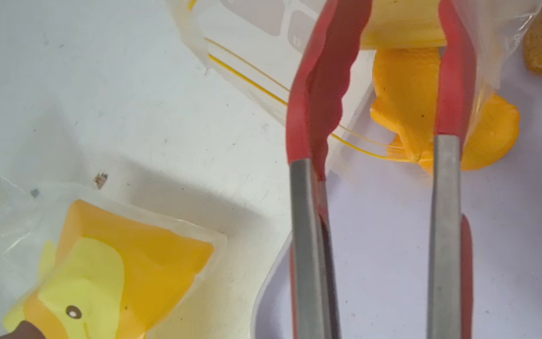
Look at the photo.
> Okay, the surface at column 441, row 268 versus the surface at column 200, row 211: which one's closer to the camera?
the surface at column 441, row 268
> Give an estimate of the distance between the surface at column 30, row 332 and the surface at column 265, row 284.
115 millimetres
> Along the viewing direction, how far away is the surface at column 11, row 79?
330 millimetres
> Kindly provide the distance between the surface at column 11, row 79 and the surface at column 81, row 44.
63 millimetres
